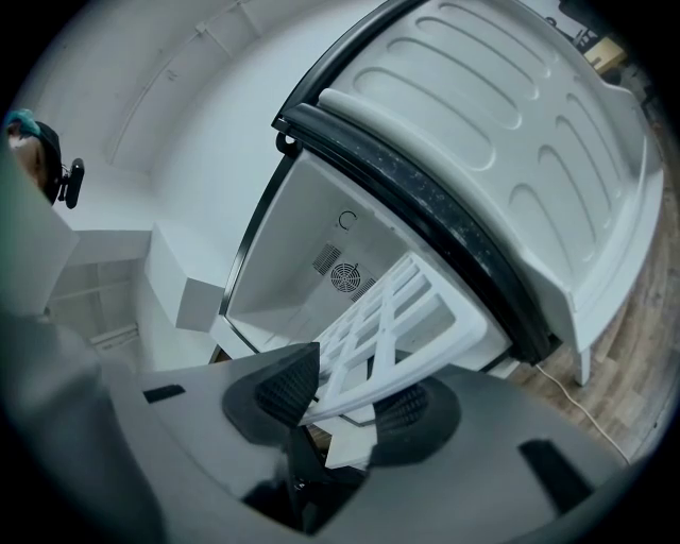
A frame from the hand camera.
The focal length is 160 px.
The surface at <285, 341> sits 36.8 cm from the camera.
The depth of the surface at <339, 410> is 7.2 cm.
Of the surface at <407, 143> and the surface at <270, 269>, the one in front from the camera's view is the surface at <407, 143>.
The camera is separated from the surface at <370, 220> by 37.2 cm.
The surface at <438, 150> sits 9.1 cm from the camera.
